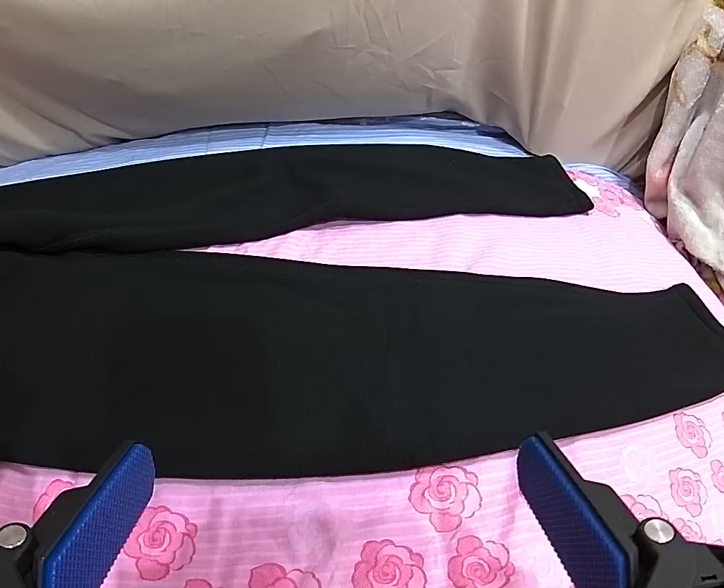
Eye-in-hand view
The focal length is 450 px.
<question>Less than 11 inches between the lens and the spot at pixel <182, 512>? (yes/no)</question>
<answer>Yes.</answer>
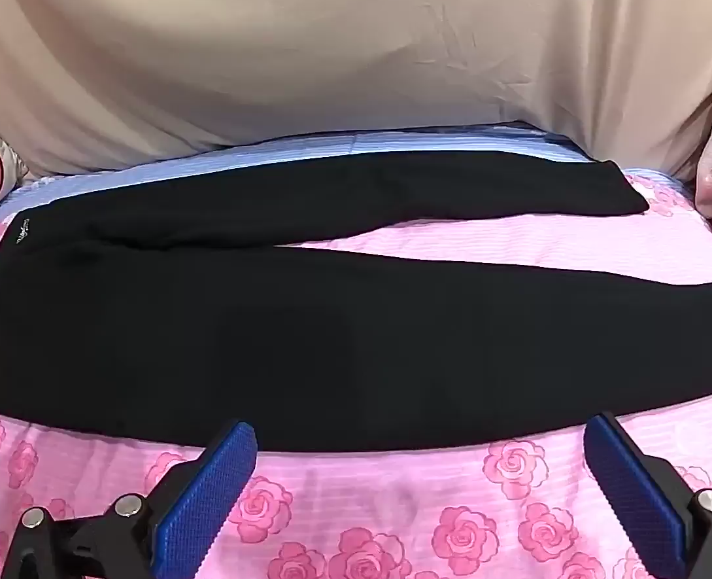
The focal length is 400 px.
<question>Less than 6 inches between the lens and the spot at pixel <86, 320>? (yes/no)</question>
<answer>No.</answer>
